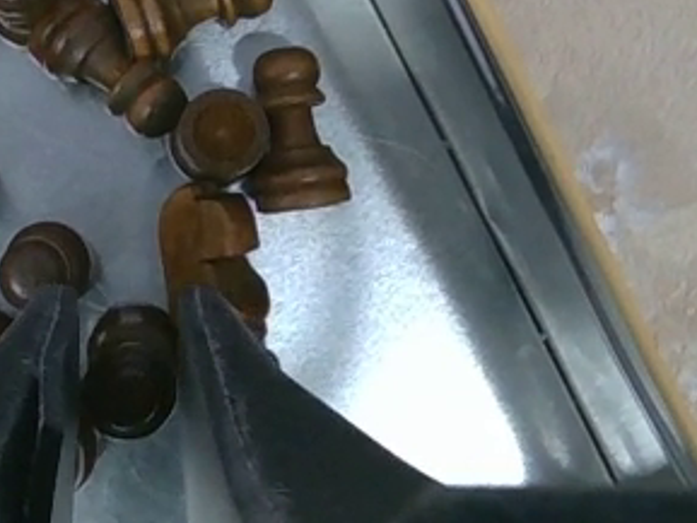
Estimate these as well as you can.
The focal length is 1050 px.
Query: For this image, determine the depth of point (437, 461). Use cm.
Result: approx. 19.8 cm
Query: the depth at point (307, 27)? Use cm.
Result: approx. 18.9 cm
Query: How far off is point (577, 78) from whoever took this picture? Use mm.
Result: approx. 202 mm
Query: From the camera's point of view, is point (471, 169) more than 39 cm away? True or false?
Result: false
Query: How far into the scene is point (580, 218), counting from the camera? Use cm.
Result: approx. 14.3 cm
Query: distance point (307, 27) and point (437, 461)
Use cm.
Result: approx. 8.2 cm
